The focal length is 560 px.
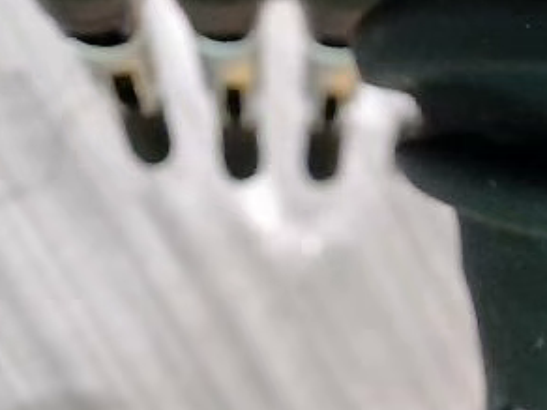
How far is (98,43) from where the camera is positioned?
126 mm

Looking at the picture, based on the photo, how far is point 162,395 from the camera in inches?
23.18

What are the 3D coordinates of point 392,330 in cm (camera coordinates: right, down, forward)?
(17.4, 18.2, 81.2)

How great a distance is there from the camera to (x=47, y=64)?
63.8 cm

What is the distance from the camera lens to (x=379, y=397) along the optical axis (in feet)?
2.485

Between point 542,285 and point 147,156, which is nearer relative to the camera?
point 542,285

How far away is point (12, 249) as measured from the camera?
1.823 ft

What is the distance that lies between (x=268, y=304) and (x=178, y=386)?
161 millimetres

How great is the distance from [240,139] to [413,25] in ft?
0.403

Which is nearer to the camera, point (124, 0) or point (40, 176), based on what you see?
point (124, 0)

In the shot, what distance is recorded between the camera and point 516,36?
0.191ft

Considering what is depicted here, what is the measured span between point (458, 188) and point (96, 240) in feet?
1.899

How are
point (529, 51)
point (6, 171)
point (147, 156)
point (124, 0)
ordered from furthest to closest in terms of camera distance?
point (6, 171) → point (147, 156) → point (124, 0) → point (529, 51)

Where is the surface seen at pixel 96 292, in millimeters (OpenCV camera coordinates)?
(-186, 93, 587)

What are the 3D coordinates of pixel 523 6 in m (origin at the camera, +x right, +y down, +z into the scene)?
(0.024, -0.018, 0.058)

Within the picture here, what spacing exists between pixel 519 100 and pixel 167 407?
59.1 centimetres

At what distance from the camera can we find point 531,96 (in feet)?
0.199

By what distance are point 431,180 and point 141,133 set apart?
117 millimetres

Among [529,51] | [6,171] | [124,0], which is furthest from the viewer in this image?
[6,171]

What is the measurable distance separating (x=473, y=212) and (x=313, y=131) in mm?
110

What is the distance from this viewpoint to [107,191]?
632 mm

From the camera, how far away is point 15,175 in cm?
58.3

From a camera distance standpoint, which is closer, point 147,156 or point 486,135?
point 486,135
